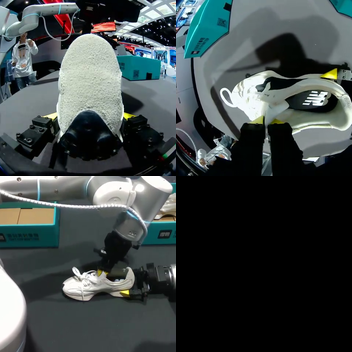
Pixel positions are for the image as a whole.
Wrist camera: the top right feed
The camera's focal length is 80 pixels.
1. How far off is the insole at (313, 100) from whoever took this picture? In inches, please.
about 5.0 in
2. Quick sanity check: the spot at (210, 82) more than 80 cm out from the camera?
no
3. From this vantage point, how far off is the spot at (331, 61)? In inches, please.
about 4.9 in
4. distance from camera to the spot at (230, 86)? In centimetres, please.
about 28.6 cm
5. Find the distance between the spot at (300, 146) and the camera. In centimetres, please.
about 22.6 cm
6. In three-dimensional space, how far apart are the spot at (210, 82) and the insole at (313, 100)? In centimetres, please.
about 46.8 cm
